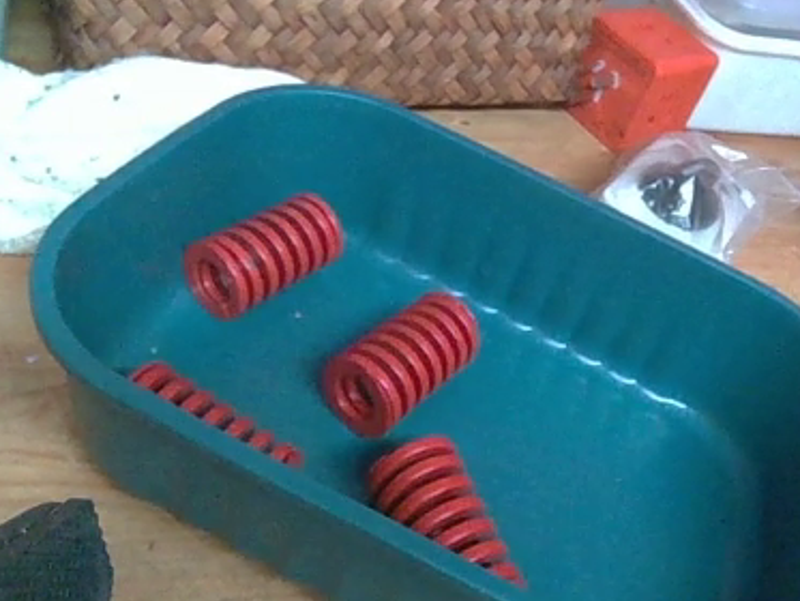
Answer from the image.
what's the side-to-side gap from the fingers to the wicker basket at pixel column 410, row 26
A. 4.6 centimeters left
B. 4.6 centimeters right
A.
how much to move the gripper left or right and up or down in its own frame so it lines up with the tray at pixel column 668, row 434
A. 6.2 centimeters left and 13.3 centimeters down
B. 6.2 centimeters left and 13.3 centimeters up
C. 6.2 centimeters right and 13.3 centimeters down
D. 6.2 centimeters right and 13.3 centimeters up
C.
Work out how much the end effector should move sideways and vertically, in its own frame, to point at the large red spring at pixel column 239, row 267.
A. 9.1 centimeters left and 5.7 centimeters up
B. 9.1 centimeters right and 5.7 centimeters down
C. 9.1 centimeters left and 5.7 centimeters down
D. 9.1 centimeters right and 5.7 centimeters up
C.
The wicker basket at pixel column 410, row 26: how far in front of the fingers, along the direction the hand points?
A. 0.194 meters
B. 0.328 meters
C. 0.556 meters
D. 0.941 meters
B.
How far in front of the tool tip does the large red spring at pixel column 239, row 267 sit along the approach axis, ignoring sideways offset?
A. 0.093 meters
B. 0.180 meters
B.
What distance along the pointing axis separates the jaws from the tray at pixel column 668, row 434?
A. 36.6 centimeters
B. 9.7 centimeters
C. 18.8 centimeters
C.
